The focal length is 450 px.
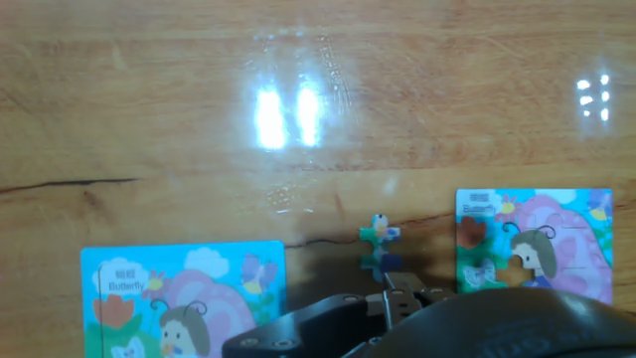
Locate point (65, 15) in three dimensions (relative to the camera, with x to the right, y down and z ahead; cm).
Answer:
(-19.1, -12.2, 33.2)

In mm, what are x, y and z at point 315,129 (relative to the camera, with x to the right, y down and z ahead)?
(-7, -39, 340)

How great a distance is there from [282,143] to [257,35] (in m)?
0.083

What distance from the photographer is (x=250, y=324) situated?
0.335 m

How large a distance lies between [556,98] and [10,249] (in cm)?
42.5

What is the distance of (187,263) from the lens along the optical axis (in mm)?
335

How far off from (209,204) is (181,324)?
9.1 cm

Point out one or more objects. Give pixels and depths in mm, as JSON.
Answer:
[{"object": "larger blue-bordered puzzle", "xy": [184, 297], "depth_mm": 334}]

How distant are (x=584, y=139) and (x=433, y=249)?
0.473ft

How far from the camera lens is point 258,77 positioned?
33.8 cm

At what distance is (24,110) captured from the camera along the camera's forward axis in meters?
0.332

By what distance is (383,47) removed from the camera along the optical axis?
0.341m

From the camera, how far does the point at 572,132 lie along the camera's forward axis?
13.69 inches

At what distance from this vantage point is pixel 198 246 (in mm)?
335

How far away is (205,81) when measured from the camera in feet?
1.104
